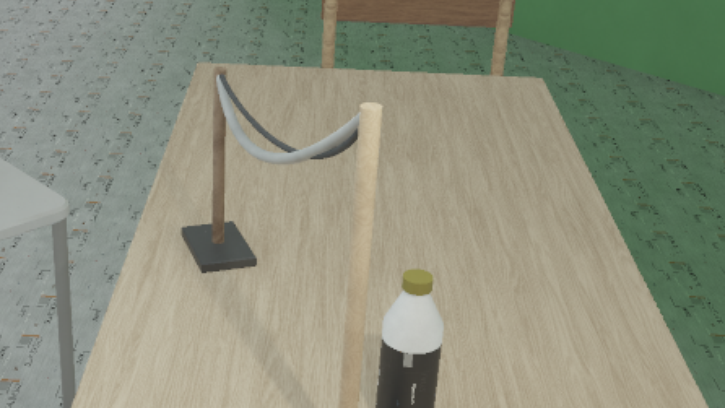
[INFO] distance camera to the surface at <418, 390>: 111 centimeters
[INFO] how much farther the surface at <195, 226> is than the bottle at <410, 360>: 40 centimeters
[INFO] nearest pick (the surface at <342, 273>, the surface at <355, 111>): The surface at <342, 273>
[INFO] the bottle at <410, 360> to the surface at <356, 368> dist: 9 centimeters
